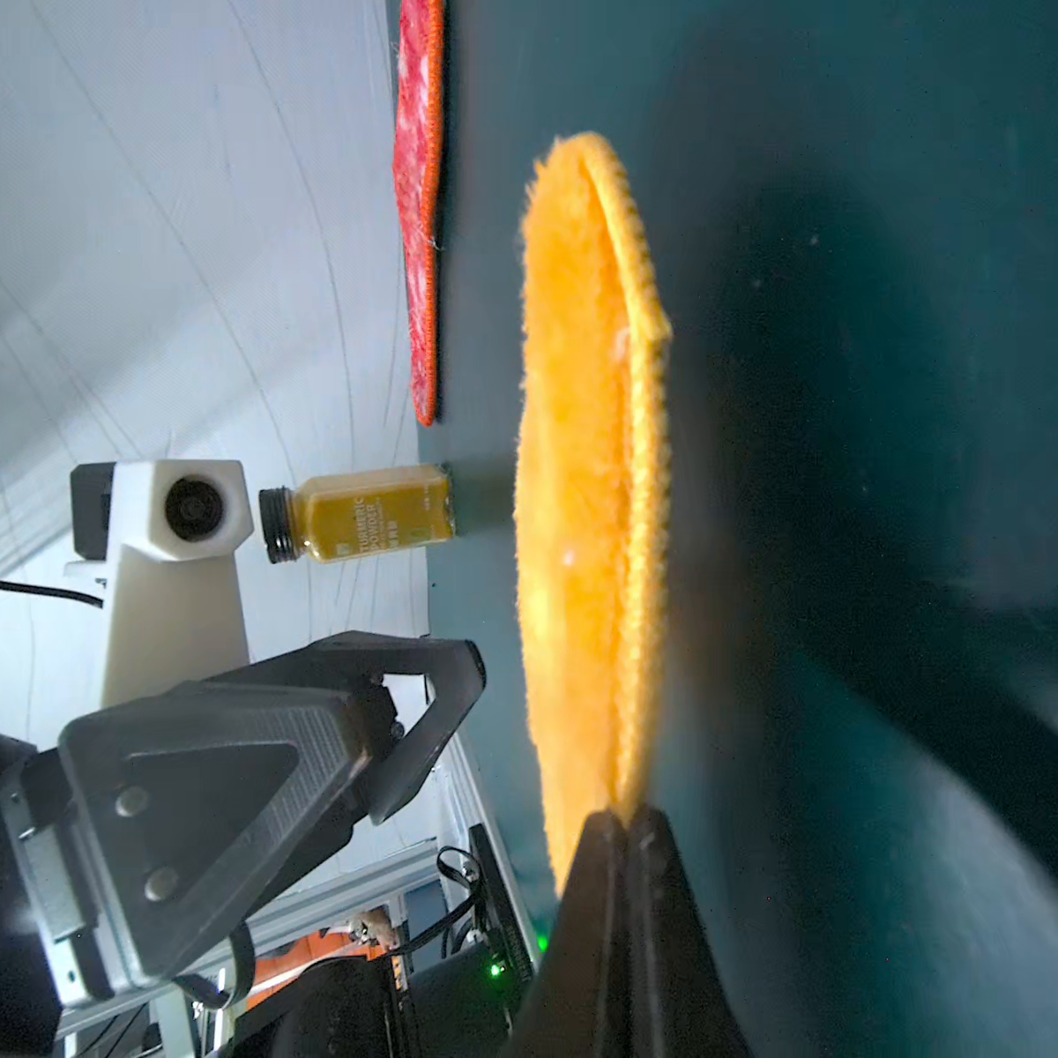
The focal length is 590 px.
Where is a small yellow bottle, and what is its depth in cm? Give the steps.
Location: (357, 513)
Edge pixels: (351, 474), (361, 554)
Span in the image = √((361 - 351)² + (554 - 474)²) = 81 px
Actual span ≈ 4.5 cm
Distance from the camera = focal length · actual span / span in the image = 590 · 4.5 / 81 = 32.8 cm
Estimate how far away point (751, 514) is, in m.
0.12
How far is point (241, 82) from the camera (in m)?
0.39
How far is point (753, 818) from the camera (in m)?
0.13
